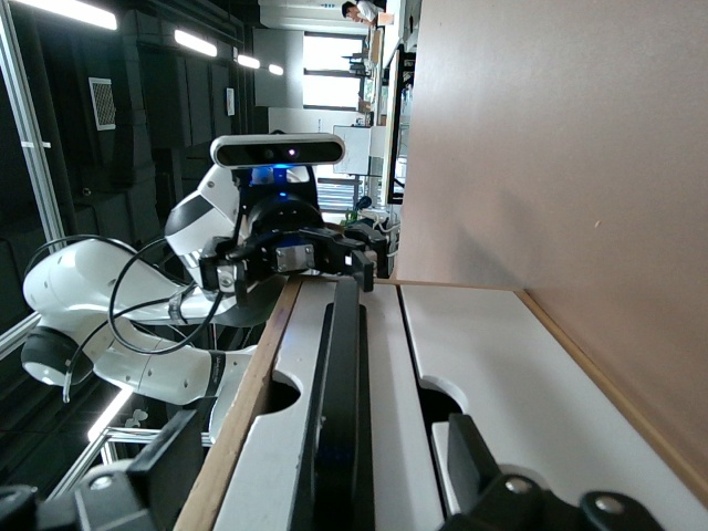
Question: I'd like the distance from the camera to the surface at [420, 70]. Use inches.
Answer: 44.3 inches from the camera.

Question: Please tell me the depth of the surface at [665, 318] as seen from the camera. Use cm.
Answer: Its depth is about 20.7 centimeters.

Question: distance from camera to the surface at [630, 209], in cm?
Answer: Close to 23.8 centimeters.

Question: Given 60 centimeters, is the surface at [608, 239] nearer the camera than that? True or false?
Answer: True.

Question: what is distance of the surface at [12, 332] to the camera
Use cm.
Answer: I'd say 127.2 centimeters.

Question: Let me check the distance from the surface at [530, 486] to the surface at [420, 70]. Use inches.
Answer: My estimate is 46.4 inches.

